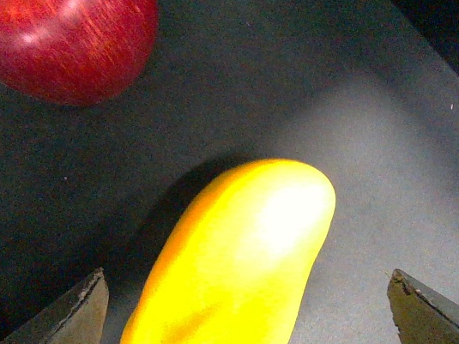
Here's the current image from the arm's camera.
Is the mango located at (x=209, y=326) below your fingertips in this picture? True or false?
true
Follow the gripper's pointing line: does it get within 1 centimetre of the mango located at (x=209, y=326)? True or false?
false
